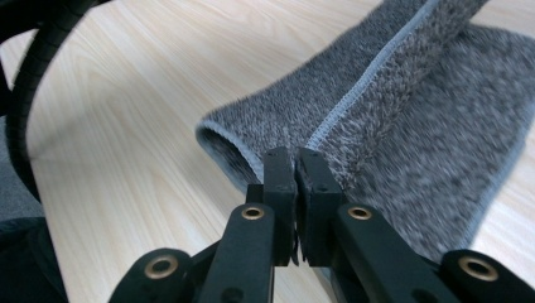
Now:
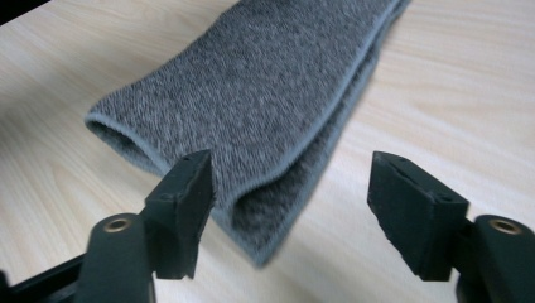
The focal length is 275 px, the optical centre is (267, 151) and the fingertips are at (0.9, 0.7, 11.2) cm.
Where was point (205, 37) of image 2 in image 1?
[315, 57]
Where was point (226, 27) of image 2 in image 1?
[336, 48]
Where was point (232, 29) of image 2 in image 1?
[343, 51]
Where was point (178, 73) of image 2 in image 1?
[285, 89]
